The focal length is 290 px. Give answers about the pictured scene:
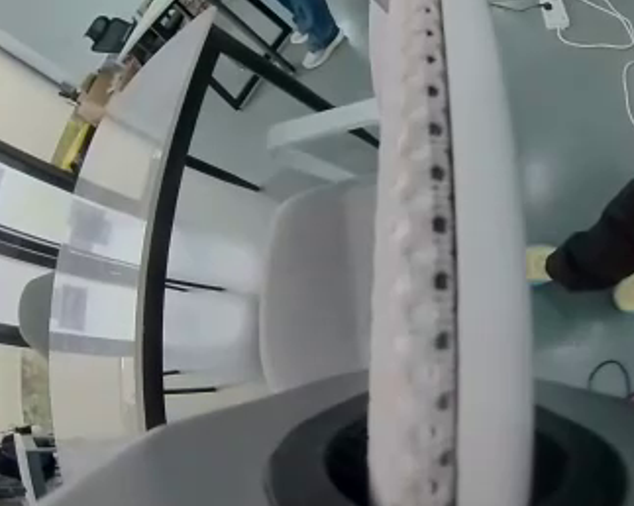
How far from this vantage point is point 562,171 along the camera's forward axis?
0.665 metres

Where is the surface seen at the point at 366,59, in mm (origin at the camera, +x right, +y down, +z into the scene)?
(186, -960, 1298)

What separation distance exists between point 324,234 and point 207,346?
1190 millimetres

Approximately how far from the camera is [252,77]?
1812mm

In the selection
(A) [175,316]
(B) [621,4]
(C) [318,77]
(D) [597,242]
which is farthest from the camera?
(A) [175,316]

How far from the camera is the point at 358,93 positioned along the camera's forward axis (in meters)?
1.269

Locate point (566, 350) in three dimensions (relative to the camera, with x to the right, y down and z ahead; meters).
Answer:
(0.643, 0.296, 0.601)

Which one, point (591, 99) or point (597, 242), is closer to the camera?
point (597, 242)

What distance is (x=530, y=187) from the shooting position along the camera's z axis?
2.384 feet

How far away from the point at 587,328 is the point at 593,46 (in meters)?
1.044

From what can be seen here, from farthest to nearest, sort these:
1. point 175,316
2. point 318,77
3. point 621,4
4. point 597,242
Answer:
1. point 175,316
2. point 318,77
3. point 621,4
4. point 597,242

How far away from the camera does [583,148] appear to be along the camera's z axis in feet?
2.039

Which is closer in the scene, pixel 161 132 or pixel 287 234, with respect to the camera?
pixel 161 132

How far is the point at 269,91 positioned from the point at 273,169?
59.5 centimetres

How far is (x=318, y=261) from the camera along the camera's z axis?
64.0 centimetres

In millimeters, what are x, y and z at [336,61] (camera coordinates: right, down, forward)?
(45, -1014, 1426)

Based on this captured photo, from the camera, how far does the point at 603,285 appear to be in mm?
451

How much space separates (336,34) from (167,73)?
1.242 meters

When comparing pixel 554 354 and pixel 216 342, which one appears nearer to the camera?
pixel 554 354

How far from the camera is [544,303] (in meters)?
0.660

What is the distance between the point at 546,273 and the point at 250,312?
1.200 meters

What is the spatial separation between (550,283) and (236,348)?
1310 millimetres

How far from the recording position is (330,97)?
1376 millimetres
